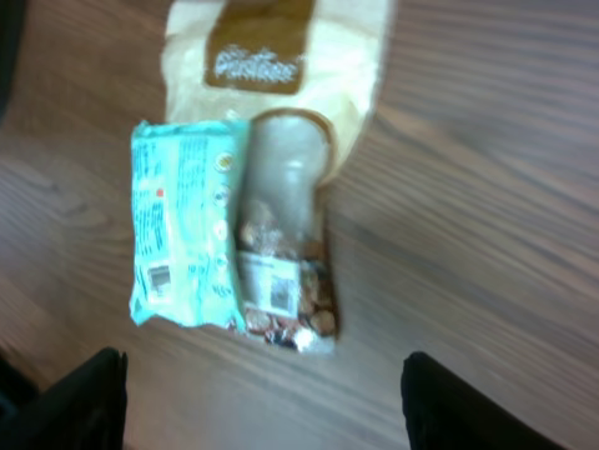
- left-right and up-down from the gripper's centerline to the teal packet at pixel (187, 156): Left by 2.0 inches / up by 0.3 inches
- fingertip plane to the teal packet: 6.3 inches
